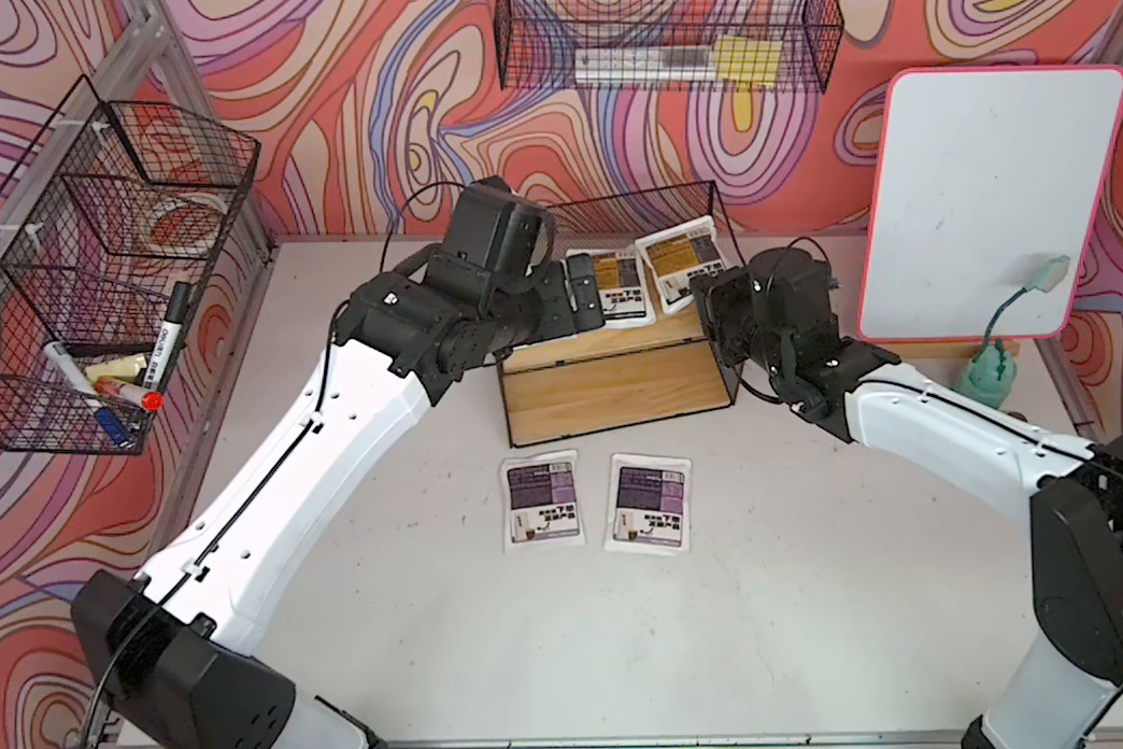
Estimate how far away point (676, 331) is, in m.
0.919
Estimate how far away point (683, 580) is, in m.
0.895
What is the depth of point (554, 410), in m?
1.026
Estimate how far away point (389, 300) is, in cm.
51.2
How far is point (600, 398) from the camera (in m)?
1.026
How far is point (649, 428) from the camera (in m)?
1.015
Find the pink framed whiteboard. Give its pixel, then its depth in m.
(968, 197), 0.963 m
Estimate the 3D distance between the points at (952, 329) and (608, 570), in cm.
54.6
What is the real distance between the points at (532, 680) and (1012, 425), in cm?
55.7
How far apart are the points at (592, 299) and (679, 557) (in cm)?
38.2
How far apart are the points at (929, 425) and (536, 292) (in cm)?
32.7
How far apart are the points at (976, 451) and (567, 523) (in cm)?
50.6
